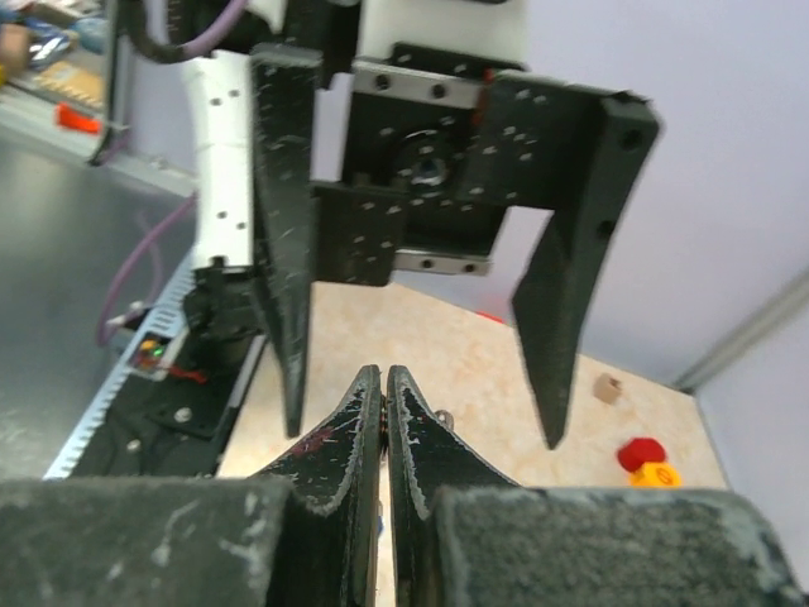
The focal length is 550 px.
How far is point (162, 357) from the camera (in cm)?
58.0
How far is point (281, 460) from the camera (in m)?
0.086
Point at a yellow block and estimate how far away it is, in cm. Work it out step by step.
Location: (655, 474)
Opposite edges: (631, 475), (679, 475)
Size in the image = 679 - 631 = 48 px
Actual size ≈ 6.4 cm
Depth = focal length * actual size / size in the image = 550 * 6.4 / 48 = 73.3 cm
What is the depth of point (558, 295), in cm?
20.2
